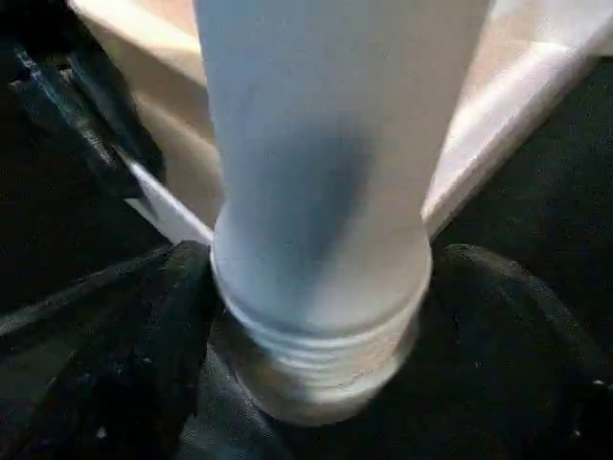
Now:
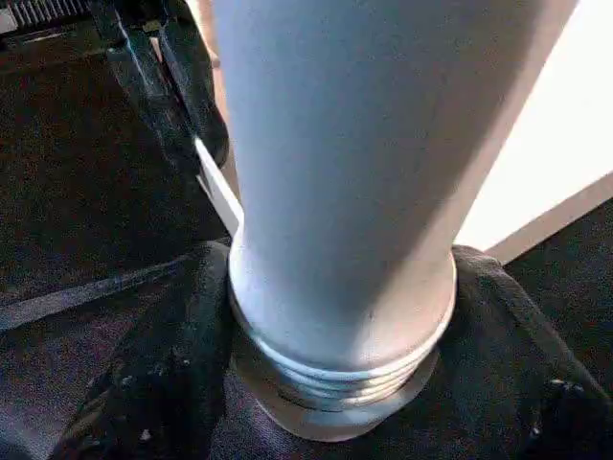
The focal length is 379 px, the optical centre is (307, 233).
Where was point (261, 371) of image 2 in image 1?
on the gripper
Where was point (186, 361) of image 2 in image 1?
on the gripper
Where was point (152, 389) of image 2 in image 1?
on the gripper
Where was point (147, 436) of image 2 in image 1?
on the gripper
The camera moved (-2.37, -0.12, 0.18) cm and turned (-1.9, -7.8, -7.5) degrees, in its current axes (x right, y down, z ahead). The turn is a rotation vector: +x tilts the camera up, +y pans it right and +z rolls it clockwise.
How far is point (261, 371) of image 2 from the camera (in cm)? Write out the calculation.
Match in image 1: it moves with the camera, so can't triangulate
Depth by eye ≈ 9.0 cm
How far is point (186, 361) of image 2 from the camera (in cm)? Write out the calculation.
Match in image 1: it moves with the camera, so can't triangulate
Depth by eye ≈ 6.6 cm
